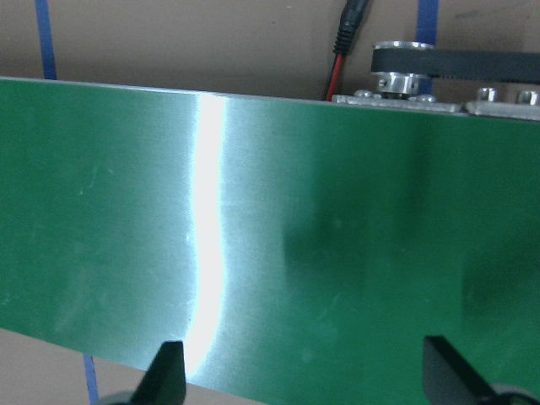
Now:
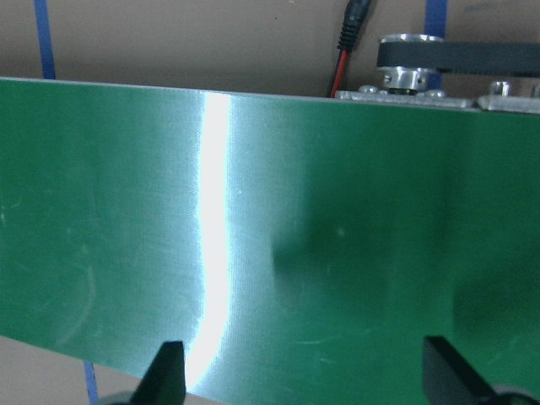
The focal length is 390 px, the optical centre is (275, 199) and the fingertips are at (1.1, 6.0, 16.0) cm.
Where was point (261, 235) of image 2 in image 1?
[257, 231]
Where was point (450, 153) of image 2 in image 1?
[440, 153]
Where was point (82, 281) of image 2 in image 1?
[76, 274]
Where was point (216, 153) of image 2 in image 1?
[213, 153]
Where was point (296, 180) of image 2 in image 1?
[293, 178]
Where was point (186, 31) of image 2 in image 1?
[186, 33]
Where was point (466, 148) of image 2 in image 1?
[455, 149]
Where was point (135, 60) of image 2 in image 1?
[133, 60]
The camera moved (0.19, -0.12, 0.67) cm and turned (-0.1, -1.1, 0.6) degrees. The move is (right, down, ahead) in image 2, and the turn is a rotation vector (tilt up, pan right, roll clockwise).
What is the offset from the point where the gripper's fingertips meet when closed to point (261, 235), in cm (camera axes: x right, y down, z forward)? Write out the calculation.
Same point in image 1: (257, 231)
Lens distortion: small
Corrected for the turn = (257, 231) rotated by (0.1, 1.1, -0.6) degrees = (265, 230)
Parallax in y = 230 − 235 = -5 px, too small to triangulate
Estimated depth ≈ 17.6 cm
Right of the camera = (x − centre x) × depth / focal length = (261 − 275) × 17.6 / 390 = -0.6 cm
Down from the camera = (y − centre y) × depth / focal length = (235 − 199) × 17.6 / 390 = 1.6 cm
From the fingertips = (right, down, depth) − fingertips = (-0.6, 1.6, 17.6) − (1.1, 6.0, 16.0) = (-1.7, -4.4, 1.6) cm
Would the fingertips close on that exact spot? no
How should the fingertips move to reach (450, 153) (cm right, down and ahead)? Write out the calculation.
Same point in image 1: (440, 153)
Lens distortion: small
Corrected for the turn = (440, 153) rotated by (0.1, 1.1, -0.6) degrees = (448, 150)
Parallax in y = 150 − 153 = -3 px, too small to triangulate
Estimated depth ≈ 14.6 cm
Right of the camera = (x − centre x) × depth / focal length = (450 − 275) × 14.6 / 390 = 6.6 cm
Down from the camera = (y − centre y) × depth / focal length = (153 − 199) × 14.6 / 390 = -1.7 cm
From the fingertips = (right, down, depth) − fingertips = (6.6, -1.7, 14.6) − (1.1, 6.0, 16.0) = (5.5, -7.7, -1.4) cm
Would the fingertips close on that exact spot? no
